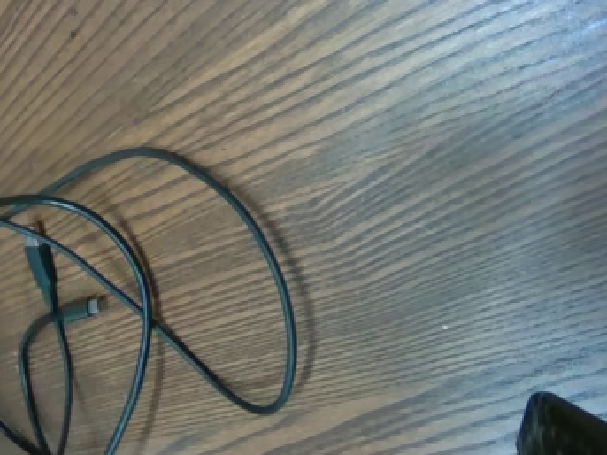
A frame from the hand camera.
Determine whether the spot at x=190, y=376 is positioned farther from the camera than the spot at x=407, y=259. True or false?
true

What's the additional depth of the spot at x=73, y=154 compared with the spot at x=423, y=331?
approximately 2.4 inches

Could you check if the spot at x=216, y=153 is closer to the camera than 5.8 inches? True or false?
false

